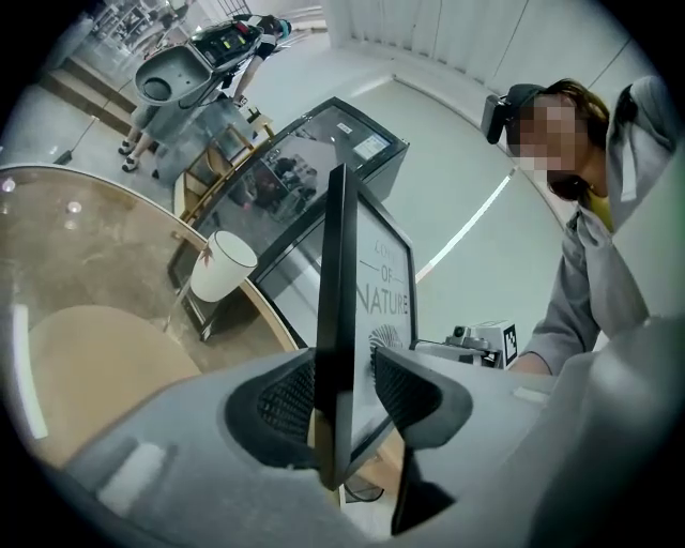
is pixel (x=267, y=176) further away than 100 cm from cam No
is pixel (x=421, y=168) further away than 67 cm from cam Yes
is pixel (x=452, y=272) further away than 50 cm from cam Yes
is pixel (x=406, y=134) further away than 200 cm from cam No
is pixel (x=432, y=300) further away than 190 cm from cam No
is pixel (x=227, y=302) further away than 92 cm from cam No
